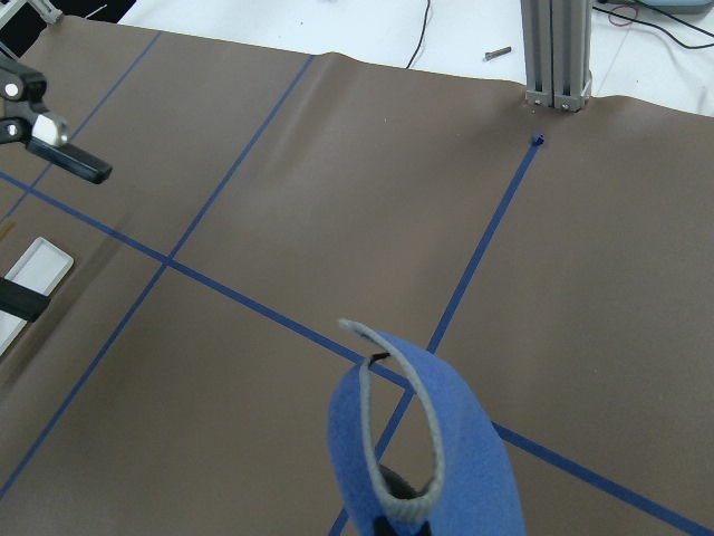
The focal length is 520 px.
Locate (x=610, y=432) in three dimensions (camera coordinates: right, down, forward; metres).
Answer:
(0.218, 0.144, 0.446)

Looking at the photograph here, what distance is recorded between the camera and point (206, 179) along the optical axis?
0.777 m

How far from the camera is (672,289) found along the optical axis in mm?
483

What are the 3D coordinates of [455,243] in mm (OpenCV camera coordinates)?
(110, -25, 583)

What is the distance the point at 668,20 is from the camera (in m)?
0.749

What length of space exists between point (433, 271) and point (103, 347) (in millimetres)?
452

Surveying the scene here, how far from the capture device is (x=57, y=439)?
64.3cm

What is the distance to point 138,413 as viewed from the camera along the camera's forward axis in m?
0.621

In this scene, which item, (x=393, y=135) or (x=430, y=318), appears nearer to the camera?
(x=430, y=318)

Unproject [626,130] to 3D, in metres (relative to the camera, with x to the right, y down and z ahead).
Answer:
(0.300, -0.152, 0.576)

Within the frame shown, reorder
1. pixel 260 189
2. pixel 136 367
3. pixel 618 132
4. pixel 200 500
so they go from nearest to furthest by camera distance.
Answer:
pixel 200 500
pixel 618 132
pixel 136 367
pixel 260 189

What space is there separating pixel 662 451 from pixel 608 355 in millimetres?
89

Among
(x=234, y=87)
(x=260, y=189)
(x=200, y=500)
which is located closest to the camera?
(x=200, y=500)

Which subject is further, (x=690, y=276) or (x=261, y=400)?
(x=261, y=400)

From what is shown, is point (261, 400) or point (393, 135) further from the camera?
point (393, 135)

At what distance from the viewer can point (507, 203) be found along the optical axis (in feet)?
1.919

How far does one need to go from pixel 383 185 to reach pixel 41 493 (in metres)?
0.556

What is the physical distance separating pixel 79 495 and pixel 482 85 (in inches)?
27.68

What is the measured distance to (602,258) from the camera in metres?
0.519

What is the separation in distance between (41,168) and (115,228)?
11.16 inches

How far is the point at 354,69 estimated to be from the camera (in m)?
0.780

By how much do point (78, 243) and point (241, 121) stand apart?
0.320 m

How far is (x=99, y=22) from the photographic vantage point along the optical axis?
3.750 ft
